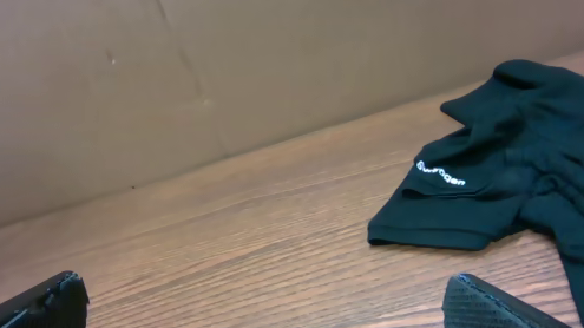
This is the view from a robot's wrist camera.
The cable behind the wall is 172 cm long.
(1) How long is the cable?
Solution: 172 cm
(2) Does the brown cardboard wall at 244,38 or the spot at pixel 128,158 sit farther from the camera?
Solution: The spot at pixel 128,158
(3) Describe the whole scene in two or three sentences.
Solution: A wood-grain surface fills the lower part of the view, with a plain brown wall rising behind it. A crumpled dark green cloth with a small white marking lies on the right. Dark gripper tips show at the two lower corners.
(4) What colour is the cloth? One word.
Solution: Green
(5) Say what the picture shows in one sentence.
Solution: A crumpled dark green cloth lies on a wood-grain surface in front of a plain brown wall, with dark gripper tips at the lower corners.
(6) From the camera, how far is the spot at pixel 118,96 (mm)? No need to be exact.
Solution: 576 mm
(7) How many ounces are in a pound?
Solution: There are 16 ounces in a pound.
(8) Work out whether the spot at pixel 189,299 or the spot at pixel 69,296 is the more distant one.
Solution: The spot at pixel 189,299
